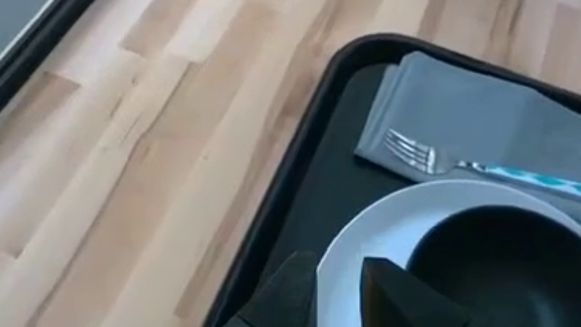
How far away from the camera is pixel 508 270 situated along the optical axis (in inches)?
14.64

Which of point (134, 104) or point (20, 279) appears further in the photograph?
point (134, 104)

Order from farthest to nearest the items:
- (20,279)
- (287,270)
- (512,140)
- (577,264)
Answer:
(512,140) → (20,279) → (577,264) → (287,270)

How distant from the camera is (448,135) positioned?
18.12 inches

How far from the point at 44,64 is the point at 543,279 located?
47.3 cm

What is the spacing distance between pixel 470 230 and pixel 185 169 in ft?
0.786

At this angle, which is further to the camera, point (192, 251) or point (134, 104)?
point (134, 104)

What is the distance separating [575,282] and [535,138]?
16.3 centimetres

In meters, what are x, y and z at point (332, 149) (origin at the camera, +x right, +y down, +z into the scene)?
(0.038, -0.012, 0.455)

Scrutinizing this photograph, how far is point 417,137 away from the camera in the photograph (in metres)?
0.457

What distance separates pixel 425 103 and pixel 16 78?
15.05 inches

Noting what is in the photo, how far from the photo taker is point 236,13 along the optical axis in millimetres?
533

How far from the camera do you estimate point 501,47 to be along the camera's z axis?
530 mm

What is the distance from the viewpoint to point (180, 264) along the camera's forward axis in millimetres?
398

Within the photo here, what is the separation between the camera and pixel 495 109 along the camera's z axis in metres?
0.474

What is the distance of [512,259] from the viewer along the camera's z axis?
36.7 cm

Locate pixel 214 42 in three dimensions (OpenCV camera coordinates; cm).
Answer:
(-7.6, -12.1, 51.1)

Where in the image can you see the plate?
(360,251)
